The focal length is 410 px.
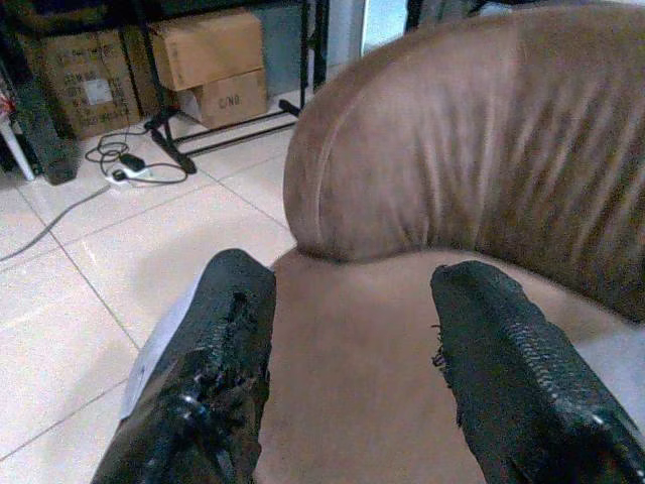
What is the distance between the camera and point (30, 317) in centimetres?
99.6

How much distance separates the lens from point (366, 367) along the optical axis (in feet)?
1.57

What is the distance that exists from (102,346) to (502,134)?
3.081ft

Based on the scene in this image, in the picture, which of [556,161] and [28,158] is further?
[28,158]

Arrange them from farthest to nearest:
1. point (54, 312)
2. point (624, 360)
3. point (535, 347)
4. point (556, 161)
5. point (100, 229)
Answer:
point (100, 229)
point (54, 312)
point (556, 161)
point (624, 360)
point (535, 347)

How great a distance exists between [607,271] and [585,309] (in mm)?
62

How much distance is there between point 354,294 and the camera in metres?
0.57

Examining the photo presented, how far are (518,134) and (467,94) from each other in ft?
0.31

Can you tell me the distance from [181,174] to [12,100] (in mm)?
547

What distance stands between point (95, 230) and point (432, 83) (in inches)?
43.77

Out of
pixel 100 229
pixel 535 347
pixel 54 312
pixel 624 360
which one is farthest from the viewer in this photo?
pixel 100 229

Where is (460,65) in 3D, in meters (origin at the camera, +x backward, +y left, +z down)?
(-0.575, -0.191, -0.246)

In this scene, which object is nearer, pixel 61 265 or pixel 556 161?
pixel 556 161

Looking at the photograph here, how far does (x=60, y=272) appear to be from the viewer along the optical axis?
1111mm

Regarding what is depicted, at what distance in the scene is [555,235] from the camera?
59.6cm

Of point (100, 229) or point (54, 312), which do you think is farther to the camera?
point (100, 229)

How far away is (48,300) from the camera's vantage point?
1035 mm

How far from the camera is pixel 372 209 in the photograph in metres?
0.60

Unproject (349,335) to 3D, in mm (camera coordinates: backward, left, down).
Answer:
(-514, -31, 121)

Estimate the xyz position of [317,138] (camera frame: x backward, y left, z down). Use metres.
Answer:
(-0.557, 0.009, -0.137)

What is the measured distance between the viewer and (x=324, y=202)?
576mm

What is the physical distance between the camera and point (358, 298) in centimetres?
56.7

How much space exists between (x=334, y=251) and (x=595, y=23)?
475mm
